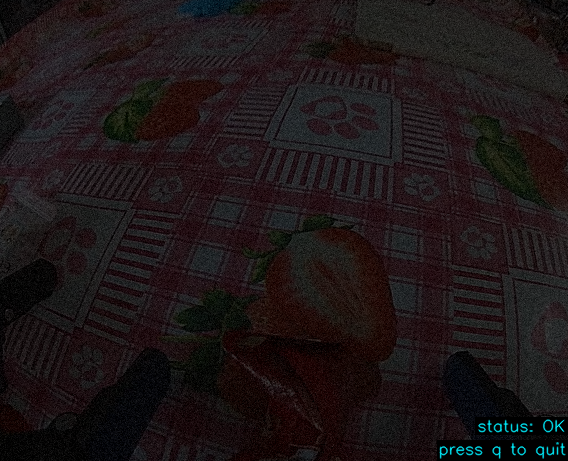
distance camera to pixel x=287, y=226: 142 millimetres.
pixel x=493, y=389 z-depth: 70 millimetres.
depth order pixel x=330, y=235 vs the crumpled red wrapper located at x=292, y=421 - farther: Pixel x=330, y=235.
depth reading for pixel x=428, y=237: 136 millimetres.
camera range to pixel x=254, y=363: 82 millimetres.
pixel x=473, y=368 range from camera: 83 millimetres.
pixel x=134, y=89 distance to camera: 233 millimetres.
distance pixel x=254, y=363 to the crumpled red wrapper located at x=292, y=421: 19 millimetres.
